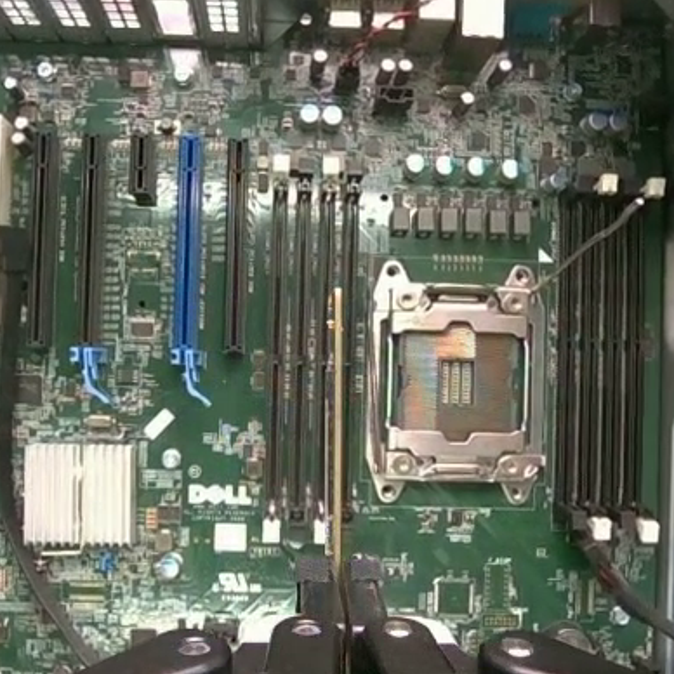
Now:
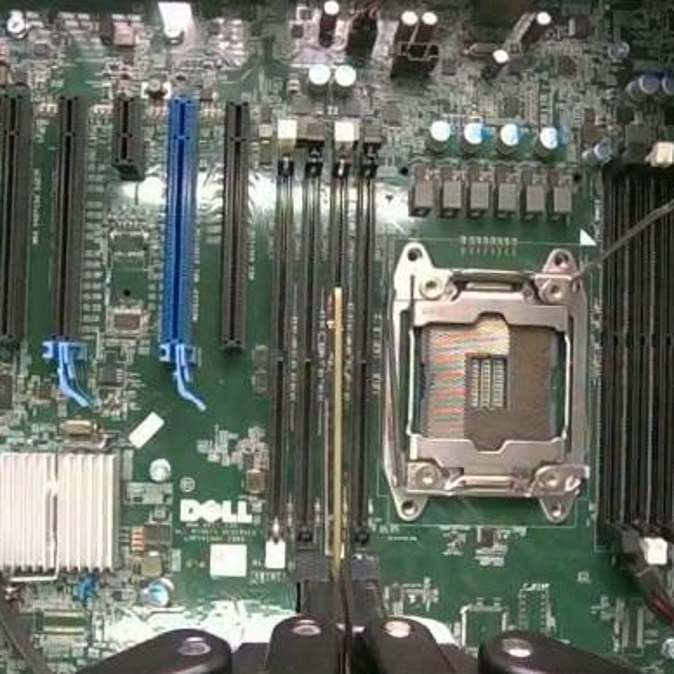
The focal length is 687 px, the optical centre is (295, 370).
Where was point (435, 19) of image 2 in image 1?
[410, 66]
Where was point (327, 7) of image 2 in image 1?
[316, 55]
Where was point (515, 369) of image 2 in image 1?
[480, 370]
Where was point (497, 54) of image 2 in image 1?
[465, 96]
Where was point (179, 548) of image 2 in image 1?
[188, 526]
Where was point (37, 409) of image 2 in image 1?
[63, 405]
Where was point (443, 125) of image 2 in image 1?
[418, 158]
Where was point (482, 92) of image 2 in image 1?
[452, 128]
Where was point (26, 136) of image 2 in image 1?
[55, 167]
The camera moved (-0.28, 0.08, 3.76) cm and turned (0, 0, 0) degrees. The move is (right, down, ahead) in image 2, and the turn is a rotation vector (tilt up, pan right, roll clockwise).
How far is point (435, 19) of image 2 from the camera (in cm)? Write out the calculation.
Same point in image 1: (410, 66)
Lens distortion: small
Without the rotation = (410, 66) rotated by (0, 0, 0) degrees = (410, 66)
Disparity in y = 66 − 19 = 47 px
Pixels from centre = 66 − 370 = -304 px
Depth = (focal length × move down − pixels from centre × move ahead) / disparity = (687 × 0.08 − (-304) × 3.76) / 47 = (54.96 − (-1143.04)) / 47 = 1198 / 47 = 25.5 cm
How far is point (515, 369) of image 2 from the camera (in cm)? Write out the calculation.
Same point in image 1: (480, 370)
Lens distortion: small
Without the rotation = (480, 370) rotated by (0, 0, 0) degrees = (480, 370)
Disparity in x = 480 − 515 = -35 px
Pixels from centre = 480 − 295 = 185 px
Depth = (focal length × move right − pixels from centre × move ahead) / disparity = (687 × (-0.28) − 185 × 3.76) / (-35) = (-192.36 − 695.6) / (-35) = -887.96 / (-35) = 25.4 cm
